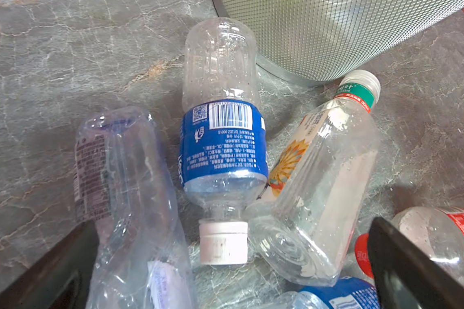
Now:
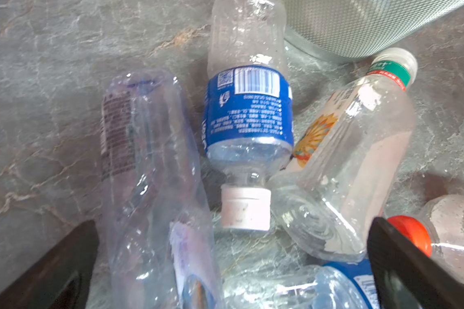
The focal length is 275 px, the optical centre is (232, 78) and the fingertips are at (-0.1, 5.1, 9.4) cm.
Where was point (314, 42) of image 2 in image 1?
[286, 68]
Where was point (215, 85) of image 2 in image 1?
[190, 120]
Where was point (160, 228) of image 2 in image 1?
[139, 270]
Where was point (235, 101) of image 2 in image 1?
[210, 136]
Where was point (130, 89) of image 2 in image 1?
[104, 131]
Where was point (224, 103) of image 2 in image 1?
[199, 139]
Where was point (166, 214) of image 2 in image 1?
[145, 255]
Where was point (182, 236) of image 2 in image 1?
[161, 276]
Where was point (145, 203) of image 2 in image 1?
[123, 246]
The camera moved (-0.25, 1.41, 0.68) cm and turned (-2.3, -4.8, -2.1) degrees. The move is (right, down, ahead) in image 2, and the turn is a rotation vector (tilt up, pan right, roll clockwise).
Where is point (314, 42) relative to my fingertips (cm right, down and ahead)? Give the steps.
In image 1: (286, 68)
Lens distortion: small, but non-square pixels can throw off triangulation
Depth by eye ≈ 27.7 cm
Right of the camera ≈ 8.3 cm
Down from the camera ≈ -3.4 cm
Offset = (right, down, depth) − fingertips = (8.3, -3.4, 27.7) − (-0.1, 5.1, 9.4) = (8.4, -8.5, 18.3) cm
Between the fingers? no
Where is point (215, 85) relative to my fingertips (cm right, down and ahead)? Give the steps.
In image 1: (190, 120)
Lens distortion: small, but non-square pixels can throw off triangulation
Depth by eye ≈ 18.6 cm
Right of the camera = (x − centre x) × depth ÷ focal length = (215 − 232) × 18.6 ÷ 275 = -1.1 cm
Down from the camera = (y − centre y) × depth ÷ focal length = (85 − 78) × 18.6 ÷ 275 = 0.5 cm
Offset = (right, down, depth) − fingertips = (-1.1, 0.5, 18.6) − (-0.1, 5.1, 9.4) = (-1.0, -4.6, 9.2) cm
Between the fingers? no
